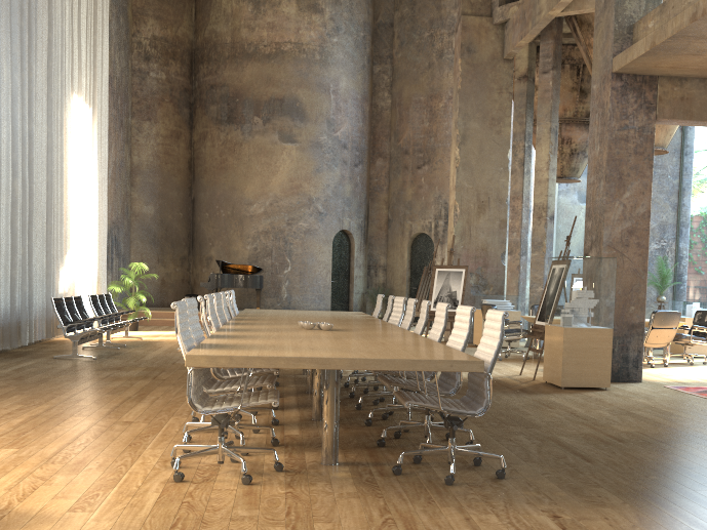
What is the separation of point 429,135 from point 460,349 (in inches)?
768

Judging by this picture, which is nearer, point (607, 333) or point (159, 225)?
point (607, 333)

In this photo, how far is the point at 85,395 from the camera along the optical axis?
8743 millimetres

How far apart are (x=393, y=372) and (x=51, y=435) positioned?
258 cm

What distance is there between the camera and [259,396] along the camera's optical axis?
17.6 ft

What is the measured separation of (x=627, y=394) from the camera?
9.98 m

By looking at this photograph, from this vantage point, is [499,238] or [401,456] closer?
[401,456]

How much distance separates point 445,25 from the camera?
25138 mm

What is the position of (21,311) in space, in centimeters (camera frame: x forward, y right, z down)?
(1361, -492, 70)

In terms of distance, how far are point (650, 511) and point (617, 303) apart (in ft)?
22.7

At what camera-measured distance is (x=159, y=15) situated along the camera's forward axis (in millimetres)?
24848

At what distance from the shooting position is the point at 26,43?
13.8 metres

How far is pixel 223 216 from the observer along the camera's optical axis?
2474 centimetres

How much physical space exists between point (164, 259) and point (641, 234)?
16180mm

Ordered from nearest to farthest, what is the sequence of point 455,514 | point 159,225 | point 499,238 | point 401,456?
point 455,514, point 401,456, point 499,238, point 159,225

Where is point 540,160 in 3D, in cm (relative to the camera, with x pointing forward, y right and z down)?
(1754, 361, -200)

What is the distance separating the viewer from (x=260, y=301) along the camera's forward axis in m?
23.3

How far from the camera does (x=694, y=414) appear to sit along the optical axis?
8416mm

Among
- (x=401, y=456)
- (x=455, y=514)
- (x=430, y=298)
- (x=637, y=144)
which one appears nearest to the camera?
(x=455, y=514)

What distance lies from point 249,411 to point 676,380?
6.83 meters

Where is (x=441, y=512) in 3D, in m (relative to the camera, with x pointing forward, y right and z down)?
(4.52, 0.45, 1.27)

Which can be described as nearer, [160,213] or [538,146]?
[538,146]

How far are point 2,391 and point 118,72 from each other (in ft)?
48.9
